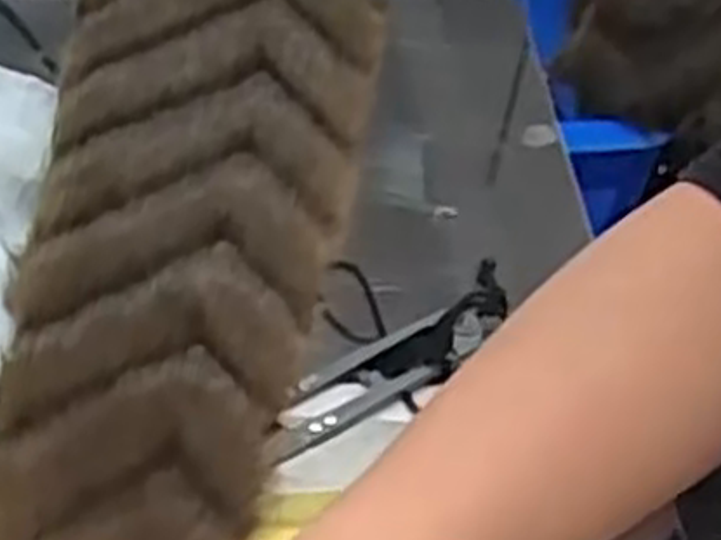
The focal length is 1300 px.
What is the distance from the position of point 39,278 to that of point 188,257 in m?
0.05

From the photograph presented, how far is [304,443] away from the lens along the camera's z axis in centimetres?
39.6

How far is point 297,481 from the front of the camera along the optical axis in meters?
0.39

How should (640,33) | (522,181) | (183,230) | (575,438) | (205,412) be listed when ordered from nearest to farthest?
(575,438) < (205,412) < (183,230) < (522,181) < (640,33)

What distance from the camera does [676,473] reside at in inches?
14.52

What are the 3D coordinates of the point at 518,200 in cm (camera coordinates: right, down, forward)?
(5.7, -2.5, 47.8)

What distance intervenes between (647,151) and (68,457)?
34.3 cm

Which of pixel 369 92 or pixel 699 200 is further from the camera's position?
pixel 369 92

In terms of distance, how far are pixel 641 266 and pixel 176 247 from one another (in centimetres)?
14.8

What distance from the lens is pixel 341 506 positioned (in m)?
0.34

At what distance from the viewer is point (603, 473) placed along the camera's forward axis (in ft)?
1.16

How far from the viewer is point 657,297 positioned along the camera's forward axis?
1.234ft

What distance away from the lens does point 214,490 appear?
0.36m

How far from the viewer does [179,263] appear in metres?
0.41

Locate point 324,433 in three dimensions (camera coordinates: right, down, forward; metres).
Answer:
(-0.011, 0.051, 0.399)

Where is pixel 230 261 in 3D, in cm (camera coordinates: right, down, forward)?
(-4.2, -0.3, 42.0)

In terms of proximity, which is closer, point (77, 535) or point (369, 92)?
point (77, 535)

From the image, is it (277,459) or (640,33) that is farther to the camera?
(640,33)

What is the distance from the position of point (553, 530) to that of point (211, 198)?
0.16 meters

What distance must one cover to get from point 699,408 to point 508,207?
13.3 cm

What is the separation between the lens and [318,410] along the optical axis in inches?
15.93

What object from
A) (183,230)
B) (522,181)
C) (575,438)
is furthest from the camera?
(522,181)

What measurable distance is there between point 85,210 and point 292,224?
0.224 feet
